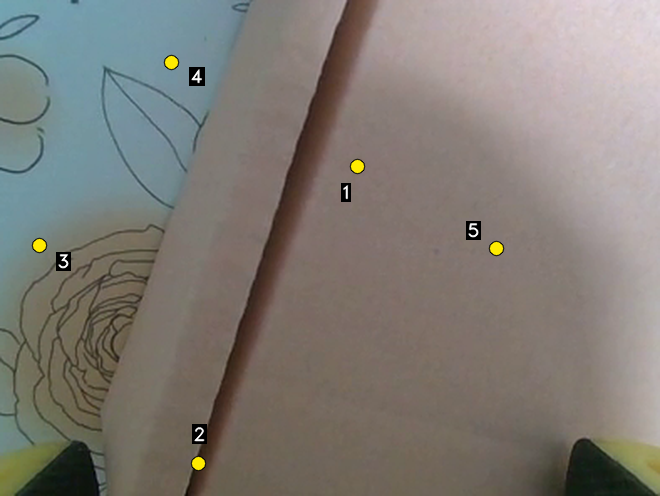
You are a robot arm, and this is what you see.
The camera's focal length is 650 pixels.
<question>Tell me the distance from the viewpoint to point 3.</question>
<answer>3.9 in</answer>
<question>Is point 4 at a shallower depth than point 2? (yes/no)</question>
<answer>No</answer>
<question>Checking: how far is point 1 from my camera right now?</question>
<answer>3.0 in</answer>
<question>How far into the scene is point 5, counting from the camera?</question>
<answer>3.4 in</answer>
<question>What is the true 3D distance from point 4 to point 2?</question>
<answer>2.5 in</answer>
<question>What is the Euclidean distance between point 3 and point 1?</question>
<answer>2.1 in</answer>
